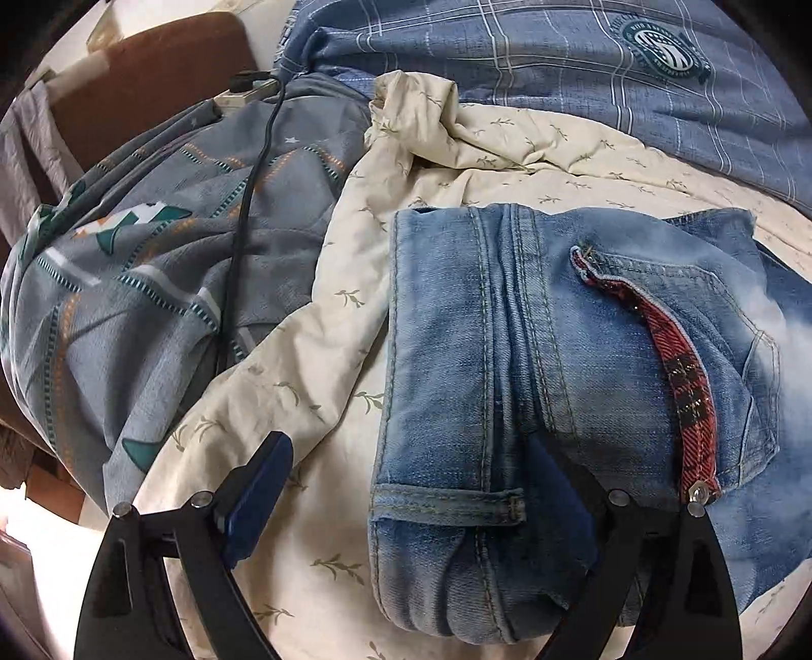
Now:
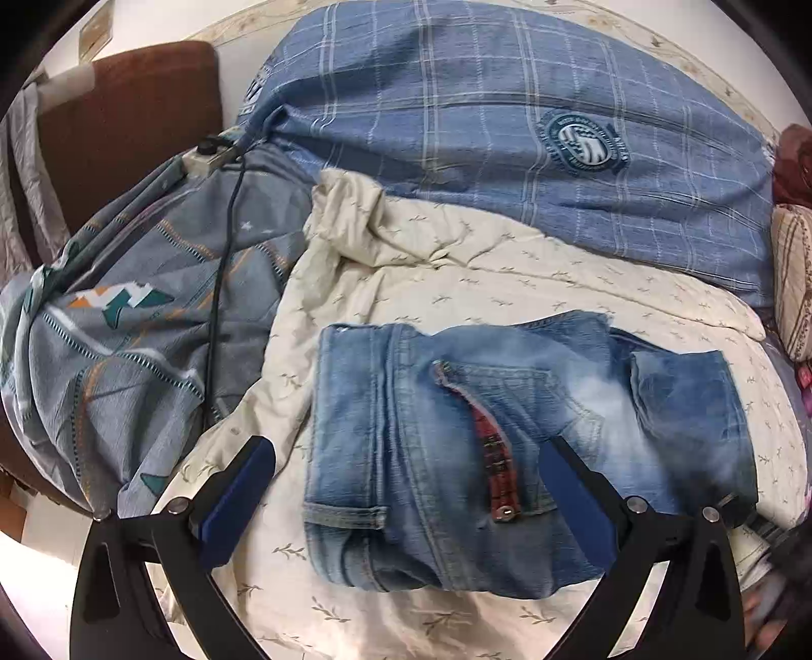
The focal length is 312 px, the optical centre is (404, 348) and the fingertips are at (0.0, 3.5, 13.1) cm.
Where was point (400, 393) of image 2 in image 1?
[529, 302]
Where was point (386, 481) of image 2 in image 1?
[518, 451]
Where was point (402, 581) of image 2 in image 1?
[541, 620]
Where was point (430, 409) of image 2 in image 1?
[576, 327]
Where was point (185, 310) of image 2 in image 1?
[202, 219]
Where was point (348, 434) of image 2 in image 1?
[452, 374]
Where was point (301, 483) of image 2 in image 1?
[367, 455]
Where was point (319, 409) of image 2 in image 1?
[401, 334]
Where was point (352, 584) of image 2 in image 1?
[453, 632]
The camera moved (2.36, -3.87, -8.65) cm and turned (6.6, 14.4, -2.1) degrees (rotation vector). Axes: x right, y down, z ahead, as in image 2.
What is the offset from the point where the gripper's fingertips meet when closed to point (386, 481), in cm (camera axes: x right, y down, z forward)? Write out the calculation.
Same point in image 1: (518, 451)
Lens distortion: too large to triangulate
Estimated depth ≈ 17.2 cm
Right of the camera ≈ -1.1 cm
Down from the camera ≈ 7.9 cm
Offset = (right, down, depth) - fingertips = (-1.1, 7.9, 17.2) - (0.0, 3.5, 13.1) = (-1.1, 4.4, 4.1) cm
Would the fingertips close on that exact spot? no
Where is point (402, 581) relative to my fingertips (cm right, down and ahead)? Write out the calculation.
Same point in image 1: (541, 620)
Lens distortion: too large to triangulate
Estimated depth ≈ 13.9 cm
Right of the camera ≈ -0.1 cm
Down from the camera ≈ 13.0 cm
Offset = (right, down, depth) - fingertips = (-0.1, 13.0, 13.9) - (0.0, 3.5, 13.1) = (-0.1, 9.5, 0.8) cm
Would the fingertips close on that exact spot? no
